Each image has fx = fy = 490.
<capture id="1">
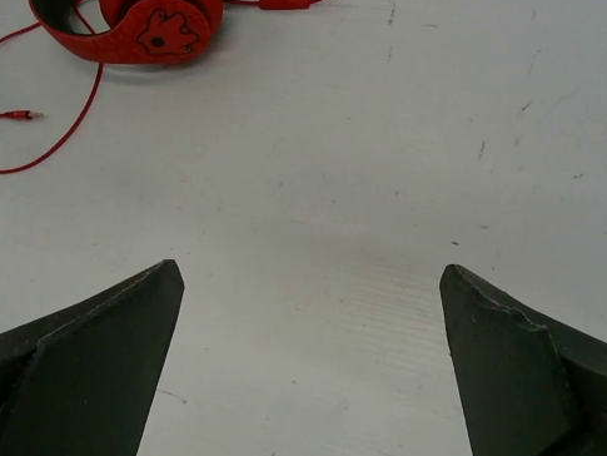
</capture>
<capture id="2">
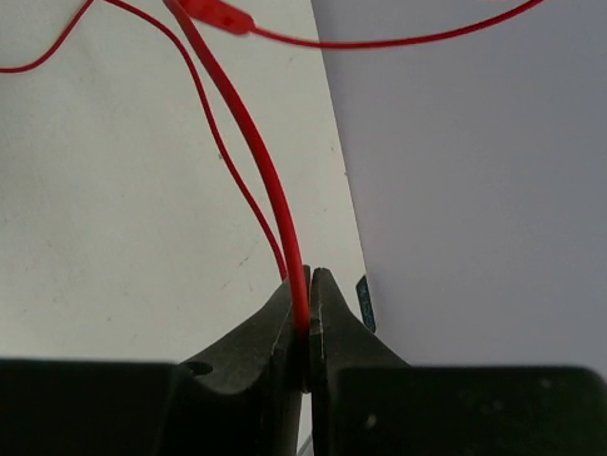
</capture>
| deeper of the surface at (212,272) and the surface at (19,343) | The surface at (212,272). |
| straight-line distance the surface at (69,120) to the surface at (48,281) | 4.5 inches. |
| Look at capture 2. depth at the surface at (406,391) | 1.3 inches. |
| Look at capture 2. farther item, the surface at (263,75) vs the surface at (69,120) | The surface at (263,75). |
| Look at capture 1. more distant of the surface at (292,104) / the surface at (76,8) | The surface at (76,8). |
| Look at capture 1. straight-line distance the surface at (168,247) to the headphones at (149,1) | 6.7 inches. |
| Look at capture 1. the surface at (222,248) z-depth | 13.6 inches. |
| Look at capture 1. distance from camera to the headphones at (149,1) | 13.3 inches. |
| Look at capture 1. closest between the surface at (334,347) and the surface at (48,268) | The surface at (334,347). |
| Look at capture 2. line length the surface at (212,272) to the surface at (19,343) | 7.1 inches. |
